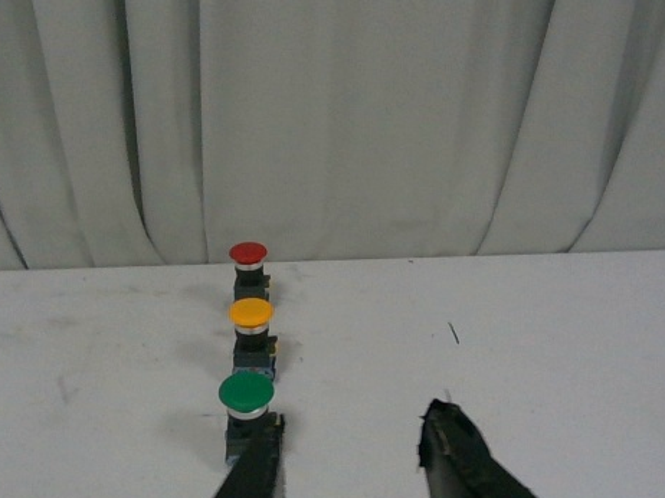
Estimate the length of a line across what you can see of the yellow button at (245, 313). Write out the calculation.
True span ≈ 3.6 cm
Opposite edges: (229, 313), (272, 313)
Span in the image = 272 - 229 = 43 px
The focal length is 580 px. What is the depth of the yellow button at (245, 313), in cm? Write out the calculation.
Depth = focal length * true span / span in the image = 580 * 3.6 / 43 = 48.6 cm
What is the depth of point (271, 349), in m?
0.511
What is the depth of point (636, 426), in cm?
45.9
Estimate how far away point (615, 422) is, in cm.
46.4
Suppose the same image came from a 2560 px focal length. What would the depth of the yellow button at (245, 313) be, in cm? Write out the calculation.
Depth = focal length * true span / span in the image = 2560 * 3.6 / 43 = 214.3 cm
